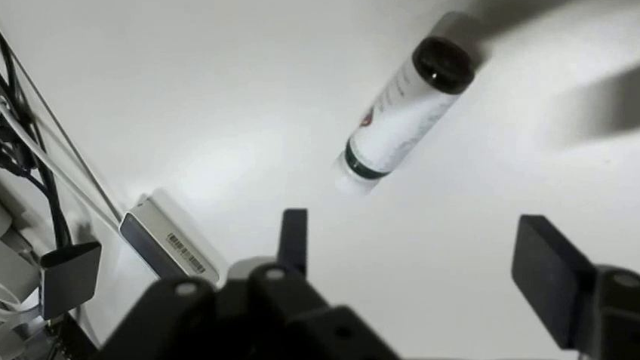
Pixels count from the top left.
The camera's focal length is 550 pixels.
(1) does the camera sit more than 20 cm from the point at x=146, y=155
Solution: Yep.
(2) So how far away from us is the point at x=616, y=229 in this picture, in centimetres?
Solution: 21.3 cm.
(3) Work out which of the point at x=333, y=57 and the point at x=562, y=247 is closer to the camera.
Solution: The point at x=562, y=247.
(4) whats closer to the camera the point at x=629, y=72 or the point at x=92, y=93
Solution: The point at x=629, y=72.
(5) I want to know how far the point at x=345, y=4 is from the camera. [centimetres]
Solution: 23.2 cm.
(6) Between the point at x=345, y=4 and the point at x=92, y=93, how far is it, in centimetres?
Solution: 22.1 cm.
